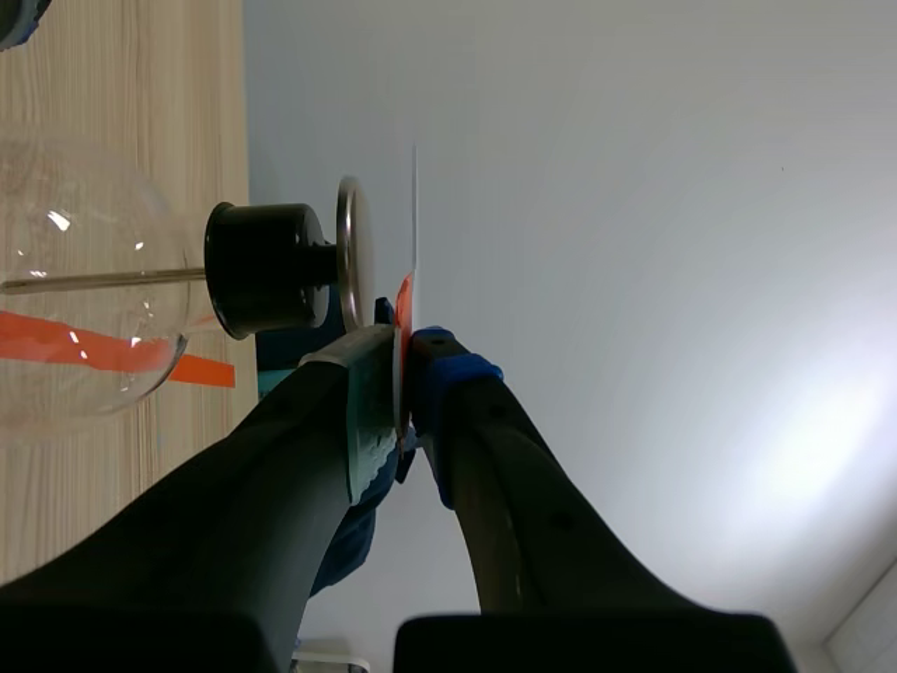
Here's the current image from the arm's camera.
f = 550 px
Planning a pinch grasp on the black stopper: how wide is it? A rough figure will do. -> Approx. 3 cm.
